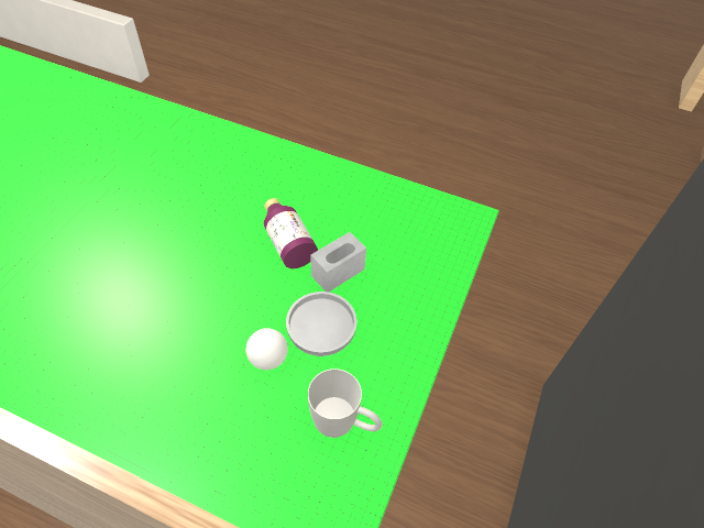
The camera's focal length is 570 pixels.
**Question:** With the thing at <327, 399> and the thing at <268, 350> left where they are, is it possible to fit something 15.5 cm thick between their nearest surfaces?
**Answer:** No.

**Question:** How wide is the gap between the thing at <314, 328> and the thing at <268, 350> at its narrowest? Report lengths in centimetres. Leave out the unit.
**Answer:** 1.6

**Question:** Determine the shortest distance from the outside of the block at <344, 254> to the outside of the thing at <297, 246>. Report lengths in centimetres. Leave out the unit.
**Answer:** 2.1

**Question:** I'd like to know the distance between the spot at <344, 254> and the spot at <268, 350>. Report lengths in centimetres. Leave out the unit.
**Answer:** 24.5

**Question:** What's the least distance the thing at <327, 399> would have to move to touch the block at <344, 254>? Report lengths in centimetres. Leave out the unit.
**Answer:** 19.6

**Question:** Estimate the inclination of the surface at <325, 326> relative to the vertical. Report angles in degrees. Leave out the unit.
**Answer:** 90

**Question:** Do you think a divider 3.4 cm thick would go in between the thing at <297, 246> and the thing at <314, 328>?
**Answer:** Yes.

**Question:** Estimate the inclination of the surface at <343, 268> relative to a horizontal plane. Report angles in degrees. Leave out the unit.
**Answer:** 89

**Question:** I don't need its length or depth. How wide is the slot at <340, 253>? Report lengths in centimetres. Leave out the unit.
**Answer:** 2.4

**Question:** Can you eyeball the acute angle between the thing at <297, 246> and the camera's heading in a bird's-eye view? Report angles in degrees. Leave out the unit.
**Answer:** 29

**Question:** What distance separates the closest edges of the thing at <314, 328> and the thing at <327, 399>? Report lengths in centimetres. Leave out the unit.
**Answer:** 7.1

